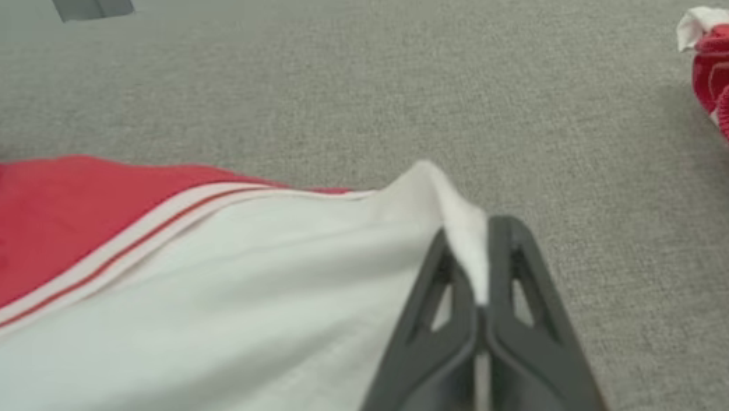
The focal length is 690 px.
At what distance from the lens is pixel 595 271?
19.1 centimetres

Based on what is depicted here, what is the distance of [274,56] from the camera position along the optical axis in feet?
1.03

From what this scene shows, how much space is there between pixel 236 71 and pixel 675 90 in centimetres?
18.4

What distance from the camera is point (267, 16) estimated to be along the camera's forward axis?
1.188 feet

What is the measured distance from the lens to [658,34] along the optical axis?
11.40 inches

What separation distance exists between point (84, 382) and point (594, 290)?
5.02 inches

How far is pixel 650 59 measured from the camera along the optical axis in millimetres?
272

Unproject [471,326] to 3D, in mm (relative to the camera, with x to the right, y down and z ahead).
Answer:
(13, 14, 81)

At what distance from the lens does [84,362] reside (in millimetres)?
130

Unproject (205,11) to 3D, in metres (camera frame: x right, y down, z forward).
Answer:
(-0.085, -0.105, 0.383)

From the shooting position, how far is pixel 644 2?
319mm

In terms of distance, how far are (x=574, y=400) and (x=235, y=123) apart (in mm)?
221

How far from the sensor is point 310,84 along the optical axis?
0.29 meters

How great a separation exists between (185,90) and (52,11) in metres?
0.49

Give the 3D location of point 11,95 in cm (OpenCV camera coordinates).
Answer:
(-15.3, -4.8, 31.9)

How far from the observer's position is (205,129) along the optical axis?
0.27 metres
